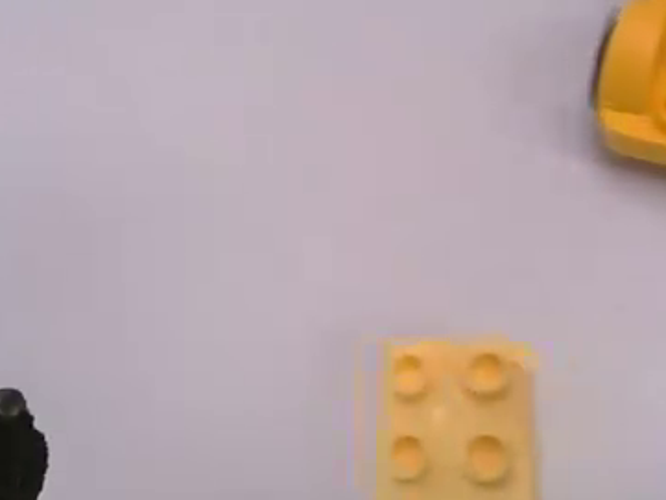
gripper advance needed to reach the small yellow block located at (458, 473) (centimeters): 2.2
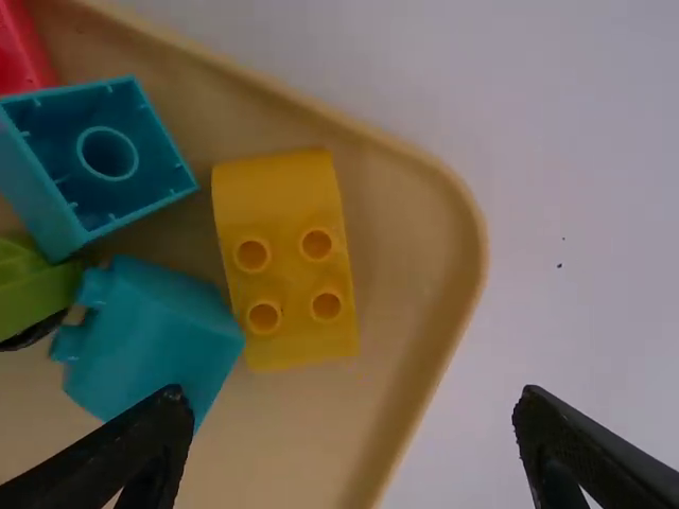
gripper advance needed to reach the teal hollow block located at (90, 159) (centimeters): 2.9
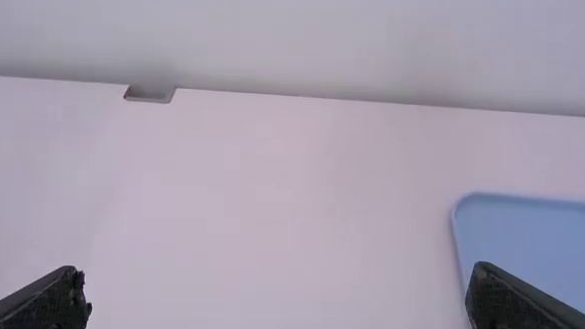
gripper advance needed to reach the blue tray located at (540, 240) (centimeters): 21.7
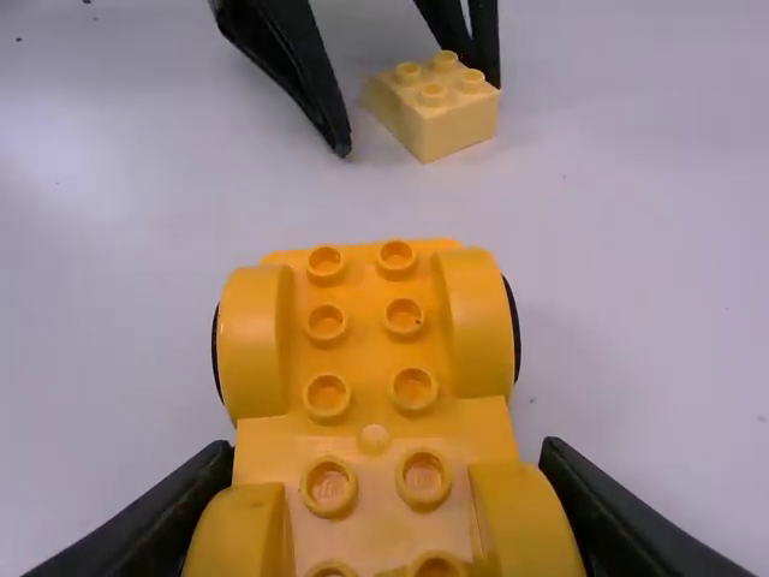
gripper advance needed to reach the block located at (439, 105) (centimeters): 10.2
